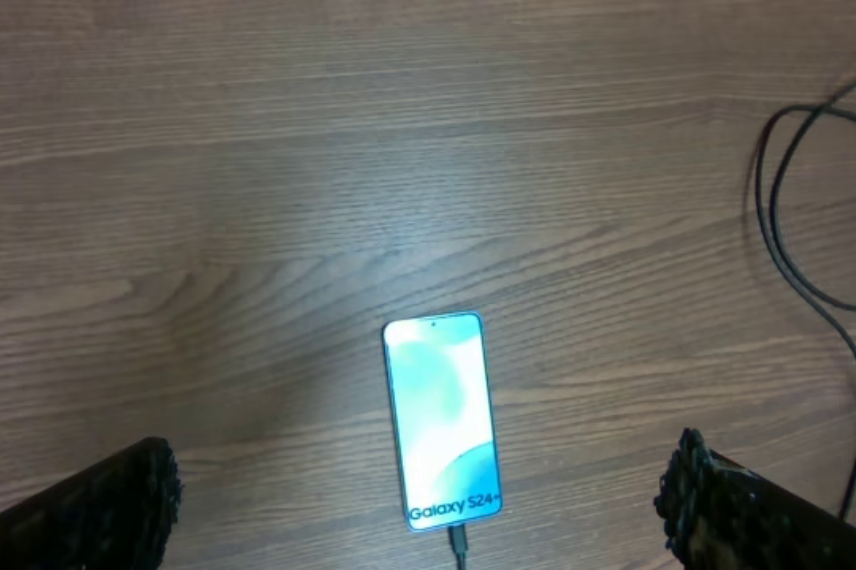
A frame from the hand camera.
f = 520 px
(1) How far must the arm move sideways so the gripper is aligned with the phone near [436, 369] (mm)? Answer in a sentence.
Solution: The lateral shift required before the jaws line up with the phone is 6 millimeters right.
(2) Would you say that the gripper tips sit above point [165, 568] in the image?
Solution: Yes.
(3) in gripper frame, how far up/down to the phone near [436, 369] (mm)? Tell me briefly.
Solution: The gripper should go 156 millimeters down.
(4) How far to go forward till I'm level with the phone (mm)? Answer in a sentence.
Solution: In the pointing direction, the distance still to close between the jaws and the phone is 251 millimeters.
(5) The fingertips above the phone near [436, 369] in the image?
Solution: No.
